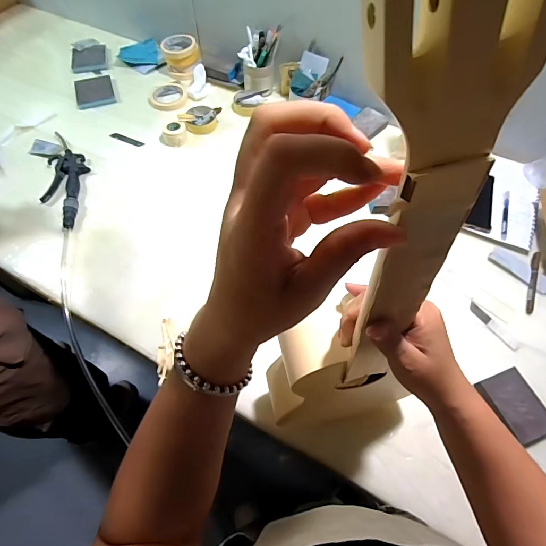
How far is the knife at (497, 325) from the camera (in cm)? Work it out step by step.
Edge pixels: (470, 303), (518, 347)
Actual span across the line of sight ~ 11.6 cm
Span in pixels = sqrt((518 - 470)**2 + (347 - 303)**2) = 65 px
Focal length ~ 340 px
Depth = focal length * actual span / span in pixels = 340 * 11.6 / 65 = 60.7 cm
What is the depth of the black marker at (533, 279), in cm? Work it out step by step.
Edge pixels: (536, 251), (529, 315)
Actual span across the line of sight ~ 12.0 cm
Span in pixels = sqrt((536 - 529)**2 + (315 - 251)**2) = 64 px
Depth = focal length * actual span / span in pixels = 340 * 12.0 / 64 = 63.8 cm
